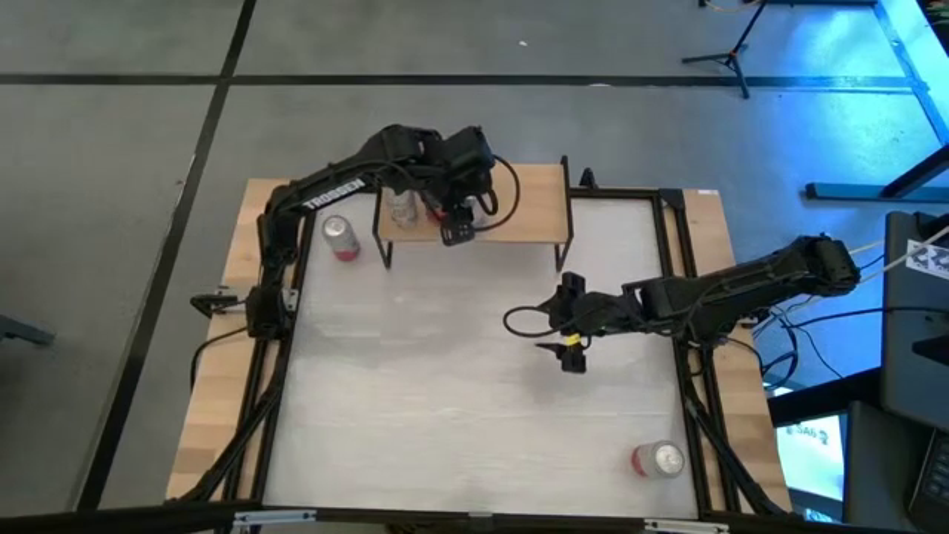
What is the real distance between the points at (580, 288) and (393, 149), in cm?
44.0
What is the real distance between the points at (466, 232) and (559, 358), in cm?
27.8
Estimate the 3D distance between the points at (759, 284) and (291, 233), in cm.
68.9
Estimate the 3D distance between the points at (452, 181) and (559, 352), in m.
0.352
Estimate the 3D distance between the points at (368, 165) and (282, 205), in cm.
13.9
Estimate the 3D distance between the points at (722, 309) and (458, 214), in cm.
52.5
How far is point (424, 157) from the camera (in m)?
0.695
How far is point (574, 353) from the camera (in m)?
0.826
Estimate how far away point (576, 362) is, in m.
0.824
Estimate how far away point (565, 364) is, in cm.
82.1
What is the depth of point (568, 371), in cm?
82.0
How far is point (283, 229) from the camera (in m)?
0.686
